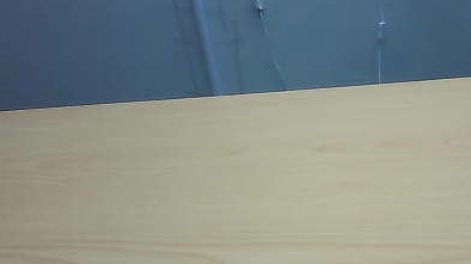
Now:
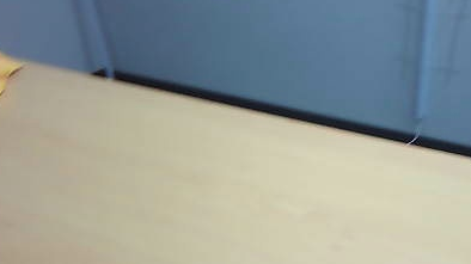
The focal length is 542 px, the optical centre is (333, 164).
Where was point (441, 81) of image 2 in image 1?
hidden
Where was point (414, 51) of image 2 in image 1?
[203, 83]
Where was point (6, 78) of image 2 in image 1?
out of view
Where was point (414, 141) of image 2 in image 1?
hidden
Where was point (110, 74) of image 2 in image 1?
out of view
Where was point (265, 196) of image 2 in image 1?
out of view
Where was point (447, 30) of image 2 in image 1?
[228, 56]
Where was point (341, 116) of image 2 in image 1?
hidden
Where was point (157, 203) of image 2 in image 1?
out of view
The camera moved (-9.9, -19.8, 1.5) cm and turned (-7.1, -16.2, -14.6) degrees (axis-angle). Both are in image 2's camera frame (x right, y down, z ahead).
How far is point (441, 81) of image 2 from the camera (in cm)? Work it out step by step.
Match in image 1: hidden, so can't triangulate
Depth: about 222.9 cm
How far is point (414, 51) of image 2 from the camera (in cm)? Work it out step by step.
Match in image 1: (203, 83)
Lens distortion: small
With the camera's turn undone = (203, 83) rotated by (7.1, 16.2, 14.6) degrees = (389, 4)
Shift in y = 4 - 51 = -47 px
Pixels from centre = 4 - 164 = -160 px
Depth = (focal length * move down - pixels from centre * move ahead) / shift = (542 * (-19.8) - (-160) * 1.5) / (-47) = (-10731.6 - (-240)) / (-47) = -10491.6 / (-47) = 223.2 cm
